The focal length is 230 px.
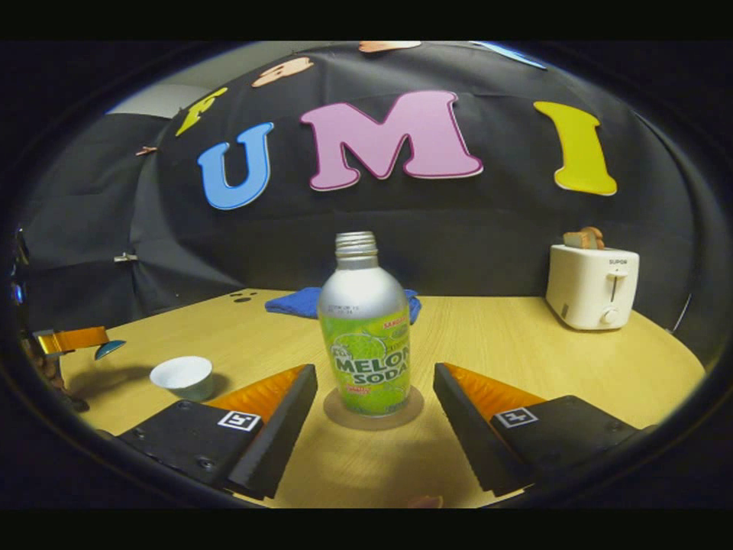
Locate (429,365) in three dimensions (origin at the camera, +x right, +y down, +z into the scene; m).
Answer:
(0.075, 0.120, 0.247)

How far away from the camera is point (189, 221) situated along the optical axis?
1.885 feet

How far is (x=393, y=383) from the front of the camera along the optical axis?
155mm

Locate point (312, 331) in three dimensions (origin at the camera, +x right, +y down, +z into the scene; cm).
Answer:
(-9.4, 10.9, 38.6)

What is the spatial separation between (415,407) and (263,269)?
0.60 meters

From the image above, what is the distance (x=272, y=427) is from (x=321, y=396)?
16.1 cm

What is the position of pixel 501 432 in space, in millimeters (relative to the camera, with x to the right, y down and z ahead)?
(51, 66, 53)

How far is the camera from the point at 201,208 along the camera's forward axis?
581 millimetres

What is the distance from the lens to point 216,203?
0.55 meters

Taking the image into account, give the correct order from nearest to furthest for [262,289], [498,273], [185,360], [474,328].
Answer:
[185,360], [474,328], [498,273], [262,289]

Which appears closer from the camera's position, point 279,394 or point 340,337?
point 279,394

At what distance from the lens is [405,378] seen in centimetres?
16.4

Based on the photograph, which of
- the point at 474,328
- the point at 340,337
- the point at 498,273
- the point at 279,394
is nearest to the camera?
the point at 279,394

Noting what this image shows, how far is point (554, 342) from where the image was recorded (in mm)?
236

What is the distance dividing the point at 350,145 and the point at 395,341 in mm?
462

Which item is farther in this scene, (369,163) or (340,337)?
(369,163)

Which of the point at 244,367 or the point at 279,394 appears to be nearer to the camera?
the point at 279,394

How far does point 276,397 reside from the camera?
3.66 inches

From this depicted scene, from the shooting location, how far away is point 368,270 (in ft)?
0.49

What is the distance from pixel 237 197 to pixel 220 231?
16.9cm

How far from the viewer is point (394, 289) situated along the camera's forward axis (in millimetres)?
149

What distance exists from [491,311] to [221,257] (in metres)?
0.80

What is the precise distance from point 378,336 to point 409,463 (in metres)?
0.12
